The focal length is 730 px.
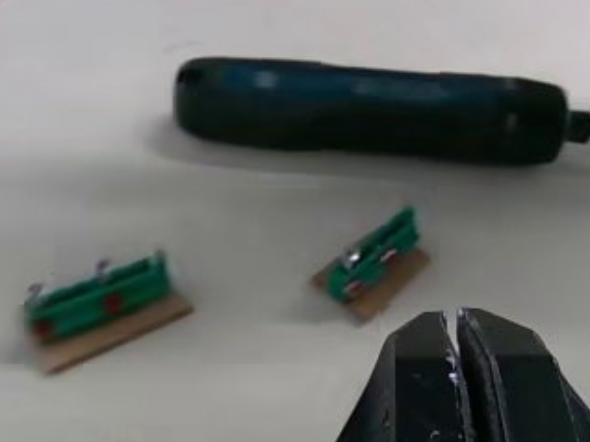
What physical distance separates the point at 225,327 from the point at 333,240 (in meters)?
0.059

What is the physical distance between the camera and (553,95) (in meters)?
0.315

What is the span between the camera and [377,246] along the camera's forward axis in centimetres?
26.8

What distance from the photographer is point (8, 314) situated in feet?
0.861

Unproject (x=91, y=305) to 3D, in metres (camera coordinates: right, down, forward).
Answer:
(-0.066, 0.028, 0.247)

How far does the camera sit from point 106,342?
250mm

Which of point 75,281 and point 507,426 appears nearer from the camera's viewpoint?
point 507,426

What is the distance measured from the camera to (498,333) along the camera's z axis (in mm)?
80

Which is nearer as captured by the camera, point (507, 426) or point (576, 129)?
point (507, 426)

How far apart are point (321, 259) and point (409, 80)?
91 millimetres

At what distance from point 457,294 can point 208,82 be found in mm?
136

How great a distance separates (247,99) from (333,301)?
9.7 cm

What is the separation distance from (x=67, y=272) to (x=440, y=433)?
23.2 centimetres

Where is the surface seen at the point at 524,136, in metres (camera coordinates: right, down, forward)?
(0.100, -0.037, 0.312)

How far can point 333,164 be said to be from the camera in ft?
1.066

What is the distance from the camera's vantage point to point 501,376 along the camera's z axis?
71mm

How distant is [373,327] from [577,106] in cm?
18.4

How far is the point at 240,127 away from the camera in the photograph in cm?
31.8

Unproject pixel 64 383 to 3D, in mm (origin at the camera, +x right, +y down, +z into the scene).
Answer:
(-74, 53, 244)

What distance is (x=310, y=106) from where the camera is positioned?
0.312 m
